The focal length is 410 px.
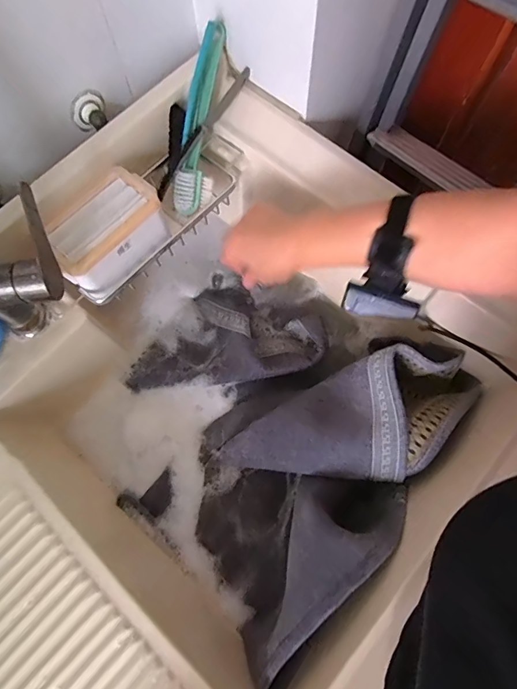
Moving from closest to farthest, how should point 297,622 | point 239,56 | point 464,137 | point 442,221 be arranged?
1. point 442,221
2. point 297,622
3. point 239,56
4. point 464,137

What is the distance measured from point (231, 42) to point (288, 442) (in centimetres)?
47.0

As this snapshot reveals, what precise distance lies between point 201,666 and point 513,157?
70.8cm

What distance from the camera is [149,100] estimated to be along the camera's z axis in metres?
0.479

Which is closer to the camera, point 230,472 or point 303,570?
point 303,570

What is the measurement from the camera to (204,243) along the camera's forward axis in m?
0.658

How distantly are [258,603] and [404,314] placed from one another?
0.353m

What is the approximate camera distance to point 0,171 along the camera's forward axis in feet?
1.477

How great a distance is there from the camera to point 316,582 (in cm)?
39.0

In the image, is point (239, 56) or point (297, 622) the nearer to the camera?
point (297, 622)

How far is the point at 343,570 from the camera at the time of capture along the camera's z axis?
389 millimetres

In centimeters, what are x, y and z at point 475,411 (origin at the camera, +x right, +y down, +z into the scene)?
(24.7, 7.6, 47.2)

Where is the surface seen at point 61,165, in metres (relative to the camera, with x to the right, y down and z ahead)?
(-0.215, -0.195, 0.453)

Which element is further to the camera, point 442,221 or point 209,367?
point 209,367

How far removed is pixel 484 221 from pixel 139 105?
392mm

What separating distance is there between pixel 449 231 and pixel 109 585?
422 mm

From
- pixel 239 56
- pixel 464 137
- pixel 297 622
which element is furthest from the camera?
pixel 464 137

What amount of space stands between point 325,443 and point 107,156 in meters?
0.407

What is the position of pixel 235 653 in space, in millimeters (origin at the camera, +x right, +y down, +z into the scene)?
(-23, 314, 422)

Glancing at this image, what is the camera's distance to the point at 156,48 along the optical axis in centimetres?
84.1

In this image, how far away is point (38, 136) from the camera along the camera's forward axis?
45.9 centimetres

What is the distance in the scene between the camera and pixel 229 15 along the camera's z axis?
18.15 inches

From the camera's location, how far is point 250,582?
0.472 m
